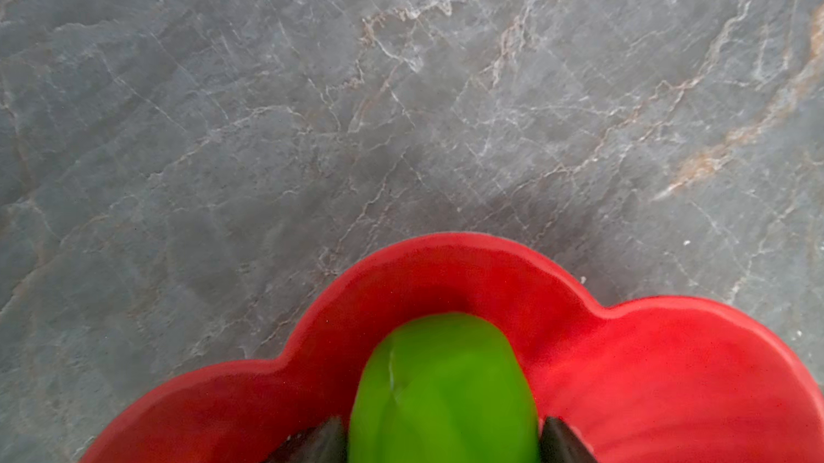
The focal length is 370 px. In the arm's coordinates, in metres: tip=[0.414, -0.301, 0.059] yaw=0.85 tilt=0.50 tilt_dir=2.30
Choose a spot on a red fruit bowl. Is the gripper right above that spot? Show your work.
Red fruit bowl: pixel (695, 405)
Where the gripper would land: (441, 437)
Error right in the picture ≈ 0.087 m
Error up in the picture ≈ -0.005 m (as if seen from straight overhead; perspective puts the point's pixel above the landing spot)
Picture right, in the arm's axes = (cos(yaw), sin(yaw)) = (cos(0.85), sin(0.85)) = (0.660, 0.751)
Picture up, in the arm's axes = (-sin(yaw), cos(yaw)) = (-0.751, 0.660)
Move = error right × picture right + error up × picture up = 0.087 × (0.660, 0.751) + (-0.005) × (-0.751, 0.660) = (0.061, 0.062) m
Target = tip + move = (0.414, -0.301) + (0.061, 0.062) = (0.475, -0.239) m
Distance to move = √(0.061² + 0.062²) = 0.087 m
Lined up (within 0.02 m)? 0.087 ≥ 0.02, so no
